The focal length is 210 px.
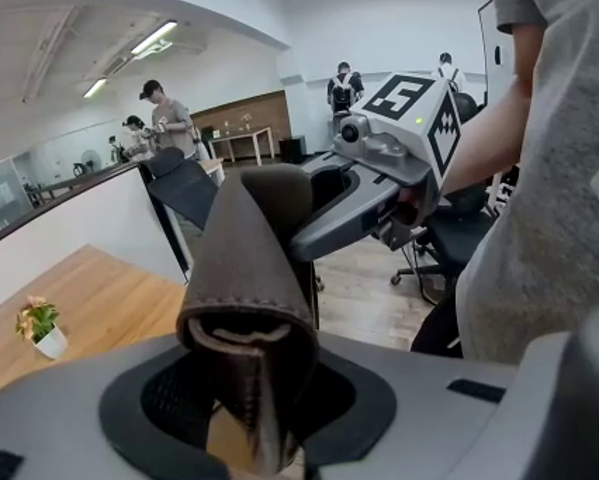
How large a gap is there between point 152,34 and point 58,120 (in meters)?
4.234

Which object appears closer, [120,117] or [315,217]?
[315,217]

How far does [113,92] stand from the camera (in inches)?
159.79

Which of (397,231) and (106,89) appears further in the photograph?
(106,89)

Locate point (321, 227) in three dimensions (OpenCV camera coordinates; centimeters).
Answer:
(1.4, -0.8, 13.8)

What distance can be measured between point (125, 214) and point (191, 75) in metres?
4.736

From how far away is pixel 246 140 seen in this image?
4.175 metres

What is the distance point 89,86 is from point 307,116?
19.512ft

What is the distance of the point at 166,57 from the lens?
10.857ft

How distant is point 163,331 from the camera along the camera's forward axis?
1.230 feet

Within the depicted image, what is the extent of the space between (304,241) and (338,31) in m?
4.307

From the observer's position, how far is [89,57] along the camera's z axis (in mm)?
2089

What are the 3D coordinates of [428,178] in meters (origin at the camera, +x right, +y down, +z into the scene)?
(0.100, -0.044, 0.156)

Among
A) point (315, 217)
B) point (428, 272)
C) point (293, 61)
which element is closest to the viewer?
point (315, 217)

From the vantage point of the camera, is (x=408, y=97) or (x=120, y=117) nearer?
(x=408, y=97)

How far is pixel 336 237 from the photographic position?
14.4 centimetres

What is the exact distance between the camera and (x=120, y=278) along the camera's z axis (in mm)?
504

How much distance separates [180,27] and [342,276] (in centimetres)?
496.9

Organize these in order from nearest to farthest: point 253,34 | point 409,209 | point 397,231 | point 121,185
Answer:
1. point 409,209
2. point 397,231
3. point 121,185
4. point 253,34

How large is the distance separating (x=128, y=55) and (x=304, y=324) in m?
5.338

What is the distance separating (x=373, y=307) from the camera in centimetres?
131.9

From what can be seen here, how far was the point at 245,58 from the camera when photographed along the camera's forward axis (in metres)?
3.277

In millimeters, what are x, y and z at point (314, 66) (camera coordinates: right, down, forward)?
(432, -3000, 3127)
